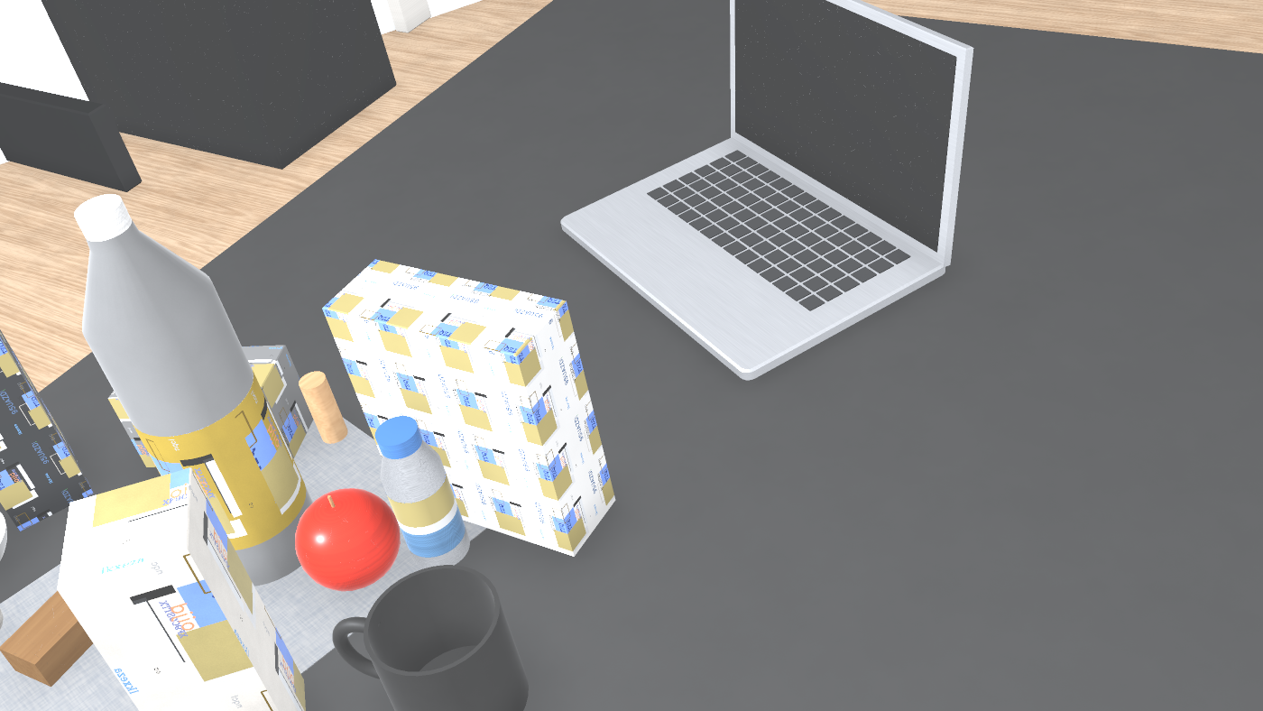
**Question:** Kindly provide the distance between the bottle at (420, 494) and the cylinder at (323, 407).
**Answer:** 0.20 m

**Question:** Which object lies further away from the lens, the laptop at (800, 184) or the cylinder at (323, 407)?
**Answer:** the laptop

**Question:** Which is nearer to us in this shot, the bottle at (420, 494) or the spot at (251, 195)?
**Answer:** the bottle at (420, 494)

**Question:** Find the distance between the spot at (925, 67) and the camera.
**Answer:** 1.04 m

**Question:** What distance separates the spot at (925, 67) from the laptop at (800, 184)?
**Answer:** 0.23 m

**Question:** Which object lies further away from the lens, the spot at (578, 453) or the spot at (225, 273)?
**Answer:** the spot at (225, 273)

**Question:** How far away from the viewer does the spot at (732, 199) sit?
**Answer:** 1.24 m

